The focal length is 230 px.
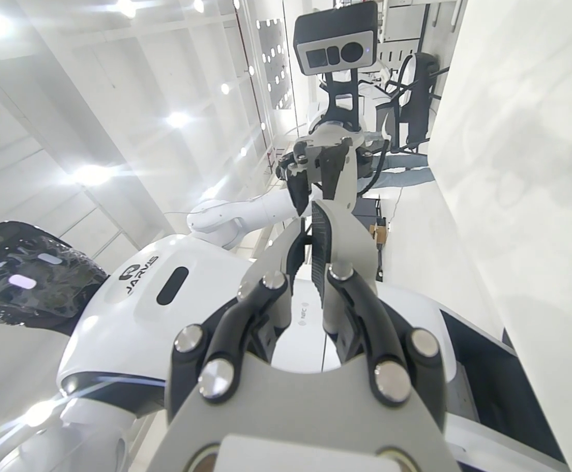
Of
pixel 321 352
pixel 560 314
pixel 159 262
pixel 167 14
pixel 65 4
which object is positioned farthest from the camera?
pixel 167 14

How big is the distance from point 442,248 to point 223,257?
88.44 inches

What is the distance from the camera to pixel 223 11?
465.8cm

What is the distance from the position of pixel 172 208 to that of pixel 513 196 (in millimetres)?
4894

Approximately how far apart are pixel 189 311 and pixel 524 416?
666mm

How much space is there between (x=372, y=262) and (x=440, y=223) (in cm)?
251.6

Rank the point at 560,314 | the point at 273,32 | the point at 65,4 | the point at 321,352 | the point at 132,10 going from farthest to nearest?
the point at 273,32, the point at 132,10, the point at 65,4, the point at 321,352, the point at 560,314

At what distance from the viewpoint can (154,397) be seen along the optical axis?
39.9 centimetres

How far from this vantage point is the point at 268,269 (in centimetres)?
9.8

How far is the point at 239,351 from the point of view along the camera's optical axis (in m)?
0.07

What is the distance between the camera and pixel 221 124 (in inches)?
198.01

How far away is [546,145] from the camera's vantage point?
0.20 meters

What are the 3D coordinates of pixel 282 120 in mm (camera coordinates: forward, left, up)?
(6268, 80, 3286)

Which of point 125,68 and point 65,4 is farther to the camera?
point 125,68

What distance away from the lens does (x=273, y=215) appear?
59.7cm

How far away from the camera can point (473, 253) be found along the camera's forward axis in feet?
1.06

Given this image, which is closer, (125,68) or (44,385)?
(44,385)

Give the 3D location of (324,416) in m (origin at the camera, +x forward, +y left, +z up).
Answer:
(0.057, -0.009, -0.041)

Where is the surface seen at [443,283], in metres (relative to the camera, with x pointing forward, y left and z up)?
(2.031, -1.453, -0.432)

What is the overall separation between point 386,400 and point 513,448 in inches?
20.25

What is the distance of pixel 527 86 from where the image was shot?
0.712 feet

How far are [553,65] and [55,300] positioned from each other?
2.614 ft

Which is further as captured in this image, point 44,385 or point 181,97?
point 181,97
